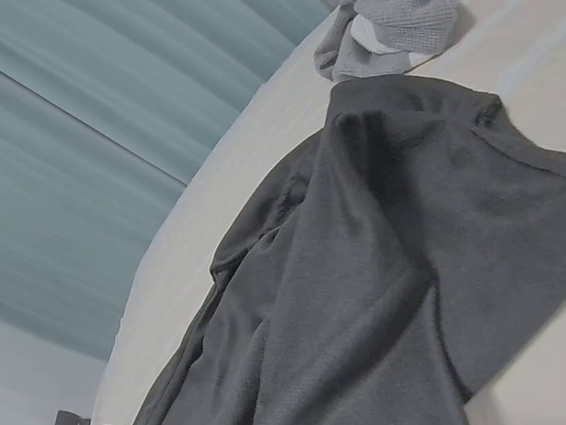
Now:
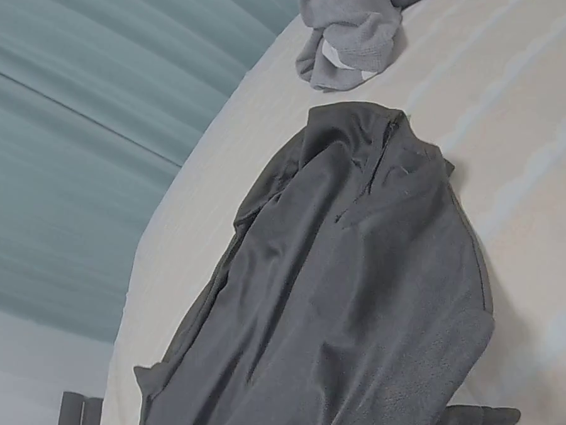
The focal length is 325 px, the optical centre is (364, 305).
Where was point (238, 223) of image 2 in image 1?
[217, 269]
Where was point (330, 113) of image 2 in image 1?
[368, 91]
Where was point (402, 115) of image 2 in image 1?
[497, 105]
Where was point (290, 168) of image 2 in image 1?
[297, 189]
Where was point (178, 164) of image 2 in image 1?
[186, 182]
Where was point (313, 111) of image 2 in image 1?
[339, 92]
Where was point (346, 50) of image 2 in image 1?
[389, 21]
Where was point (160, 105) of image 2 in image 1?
[169, 118]
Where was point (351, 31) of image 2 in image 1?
out of view
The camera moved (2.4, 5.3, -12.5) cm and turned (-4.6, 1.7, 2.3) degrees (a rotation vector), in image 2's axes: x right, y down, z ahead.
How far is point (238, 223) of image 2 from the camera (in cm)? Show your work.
In image 1: (217, 269)
Lens distortion: too large to triangulate
Estimated depth ≈ 34.9 cm
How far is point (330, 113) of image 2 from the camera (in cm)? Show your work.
In image 1: (368, 91)
Lens distortion: too large to triangulate
Estimated depth ≈ 26.9 cm
